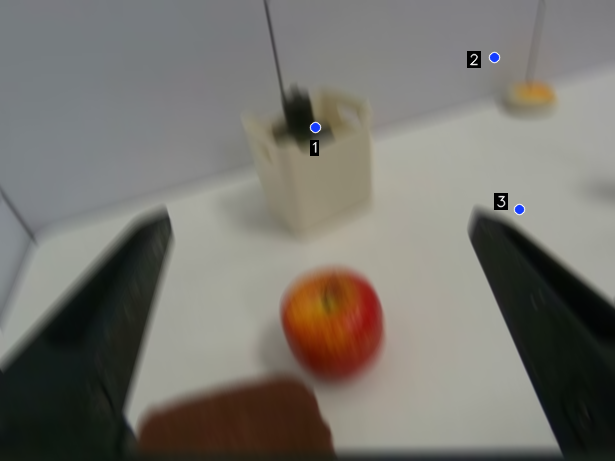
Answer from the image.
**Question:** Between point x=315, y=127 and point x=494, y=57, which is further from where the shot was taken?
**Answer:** Point x=494, y=57

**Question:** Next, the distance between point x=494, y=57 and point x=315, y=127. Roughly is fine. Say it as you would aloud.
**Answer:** Three hundred sixty-two millimetres

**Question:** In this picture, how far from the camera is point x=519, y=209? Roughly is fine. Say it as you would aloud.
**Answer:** Four hundred fifty-seven millimetres

